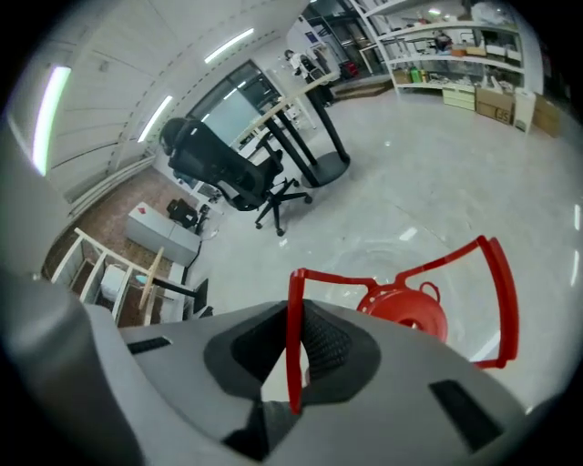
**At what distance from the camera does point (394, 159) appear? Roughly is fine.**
I'd say 35in.

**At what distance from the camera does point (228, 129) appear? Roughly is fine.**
I'd say 142in.

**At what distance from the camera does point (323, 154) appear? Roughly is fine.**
I'd say 61in.

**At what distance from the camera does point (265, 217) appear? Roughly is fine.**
I'd say 61in.

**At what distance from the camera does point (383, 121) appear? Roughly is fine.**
I'd say 48in.

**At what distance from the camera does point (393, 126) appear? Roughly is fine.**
I'd say 42in.

